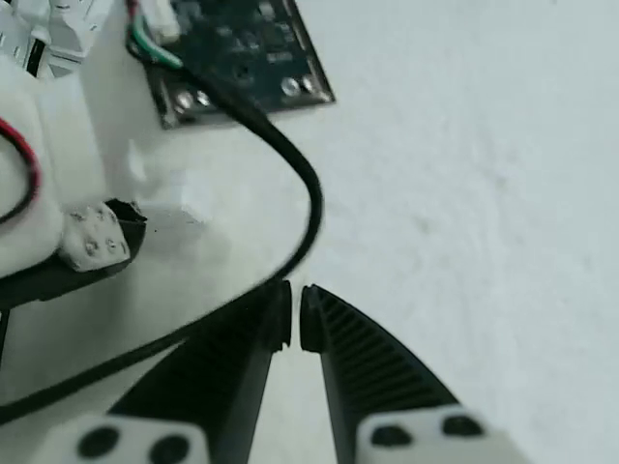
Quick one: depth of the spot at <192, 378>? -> 9.2 cm.
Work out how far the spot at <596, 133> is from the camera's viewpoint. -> 23.3 cm.
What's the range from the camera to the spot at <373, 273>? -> 22.1 cm.
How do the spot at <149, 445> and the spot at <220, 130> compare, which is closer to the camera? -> The spot at <149, 445>.
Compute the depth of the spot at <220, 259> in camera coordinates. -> 22.7 cm.
